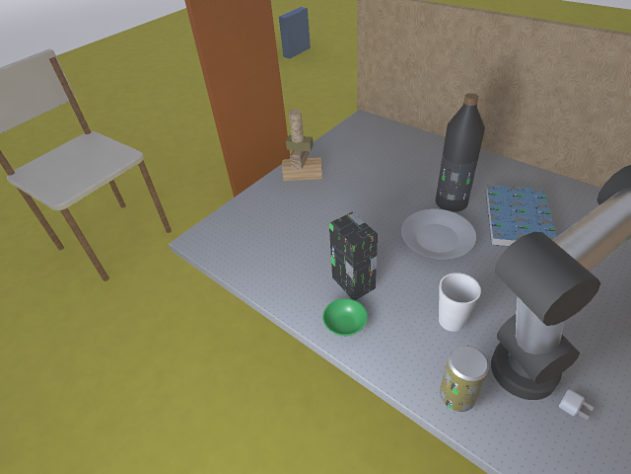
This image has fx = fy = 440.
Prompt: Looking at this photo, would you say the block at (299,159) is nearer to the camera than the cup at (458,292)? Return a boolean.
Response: false

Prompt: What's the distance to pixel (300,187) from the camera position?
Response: 131 cm

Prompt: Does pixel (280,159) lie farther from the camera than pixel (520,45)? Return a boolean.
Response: true

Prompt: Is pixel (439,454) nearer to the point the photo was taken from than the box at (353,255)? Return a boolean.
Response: false

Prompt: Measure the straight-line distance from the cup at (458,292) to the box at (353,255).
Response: 24 cm

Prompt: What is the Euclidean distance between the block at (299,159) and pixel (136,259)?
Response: 123 cm

